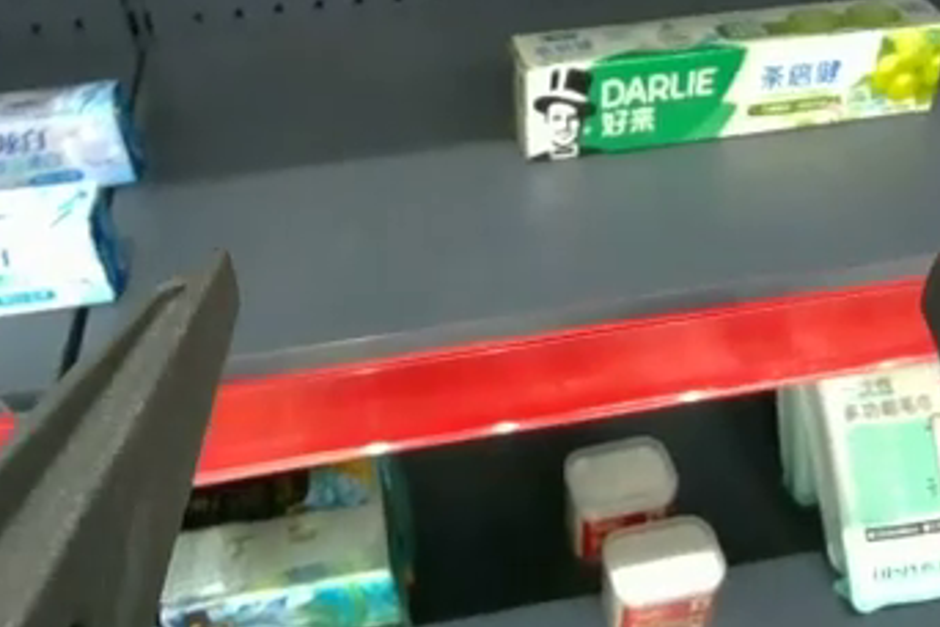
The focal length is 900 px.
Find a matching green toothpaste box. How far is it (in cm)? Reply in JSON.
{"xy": [680, 81], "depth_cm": 43.1}
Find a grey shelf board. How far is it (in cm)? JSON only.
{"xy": [413, 243], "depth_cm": 40.0}
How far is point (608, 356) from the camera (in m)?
0.366
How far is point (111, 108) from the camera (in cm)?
42.5
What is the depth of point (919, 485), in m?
0.711
